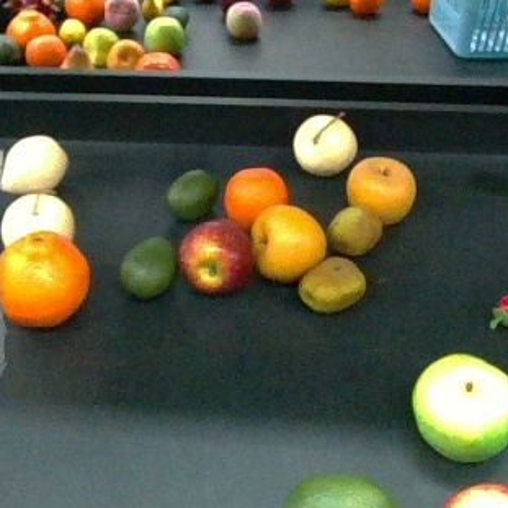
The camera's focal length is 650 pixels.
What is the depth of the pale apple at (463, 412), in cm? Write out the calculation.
Real size ≈ 8.6 cm
Edge pixels: (442, 455), (488, 363)
Size in pixels = √((488 - 442)² + (455 - 363)²) = 103 px
Depth = focal length · real size / size in pixels = 650 · 8.6 / 103 = 54.3 cm
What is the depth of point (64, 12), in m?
1.563
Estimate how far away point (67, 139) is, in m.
1.029
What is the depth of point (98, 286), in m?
0.733
